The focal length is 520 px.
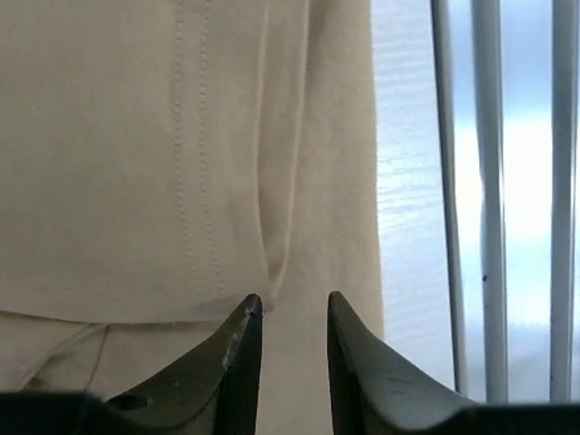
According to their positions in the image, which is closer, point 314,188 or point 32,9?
point 32,9

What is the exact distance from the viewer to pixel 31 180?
0.146m

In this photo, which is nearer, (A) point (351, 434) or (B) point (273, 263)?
(A) point (351, 434)

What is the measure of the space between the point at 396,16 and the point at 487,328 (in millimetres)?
121

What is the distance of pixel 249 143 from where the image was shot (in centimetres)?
15.6

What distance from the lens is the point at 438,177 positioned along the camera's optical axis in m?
0.181

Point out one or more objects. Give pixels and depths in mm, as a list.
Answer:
- shiny rails (486, 158): 182 mm

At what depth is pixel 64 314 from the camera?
6.20 inches

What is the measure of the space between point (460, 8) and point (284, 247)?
0.314 feet

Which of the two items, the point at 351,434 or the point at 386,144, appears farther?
the point at 386,144

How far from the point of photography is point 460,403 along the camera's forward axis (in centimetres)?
7.7

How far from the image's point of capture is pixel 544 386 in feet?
0.698

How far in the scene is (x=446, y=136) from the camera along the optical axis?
0.178 meters

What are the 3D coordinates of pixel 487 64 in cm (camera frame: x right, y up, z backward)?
(6.6, 5.1, -17.5)

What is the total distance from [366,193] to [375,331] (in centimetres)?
5.1

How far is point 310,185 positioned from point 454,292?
0.072 metres

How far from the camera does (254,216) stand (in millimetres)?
161

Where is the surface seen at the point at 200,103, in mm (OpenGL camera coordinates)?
(-26, 33, -151)
